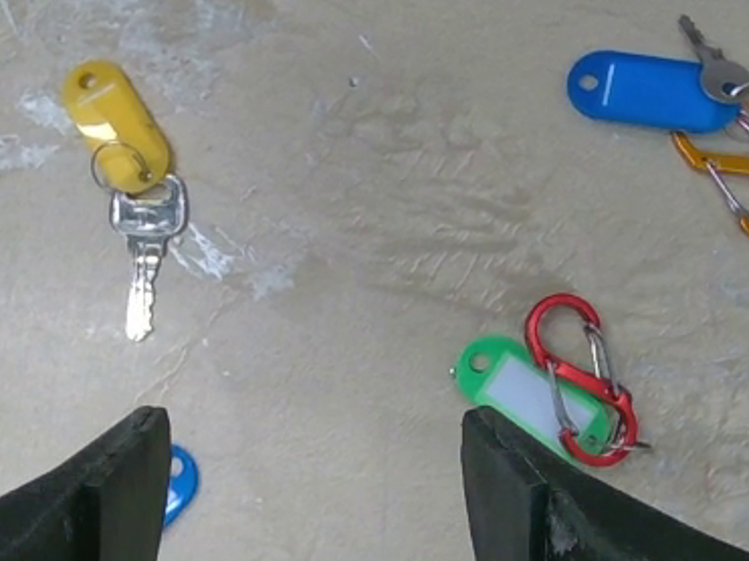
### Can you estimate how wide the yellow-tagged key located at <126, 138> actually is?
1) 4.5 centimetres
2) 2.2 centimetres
2

